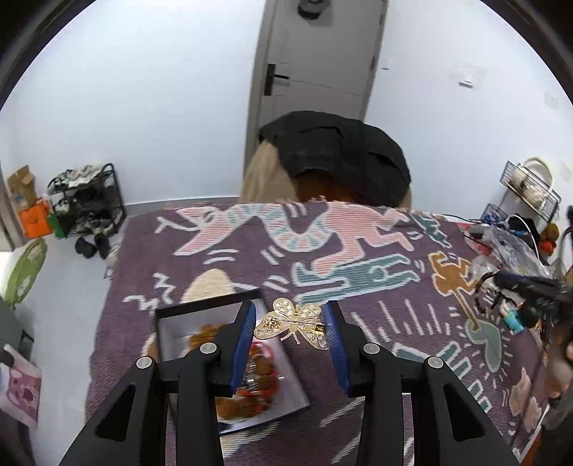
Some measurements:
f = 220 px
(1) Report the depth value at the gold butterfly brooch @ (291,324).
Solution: 119 millimeters
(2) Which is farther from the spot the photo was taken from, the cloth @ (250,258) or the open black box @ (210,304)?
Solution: the cloth
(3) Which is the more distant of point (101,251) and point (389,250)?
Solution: point (101,251)
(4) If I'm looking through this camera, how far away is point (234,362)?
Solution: 71 millimeters
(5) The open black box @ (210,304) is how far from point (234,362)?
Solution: 128 millimeters
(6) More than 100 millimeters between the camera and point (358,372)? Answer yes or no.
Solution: no
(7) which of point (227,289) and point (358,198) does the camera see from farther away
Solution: point (358,198)
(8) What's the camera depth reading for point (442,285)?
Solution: 324 millimeters
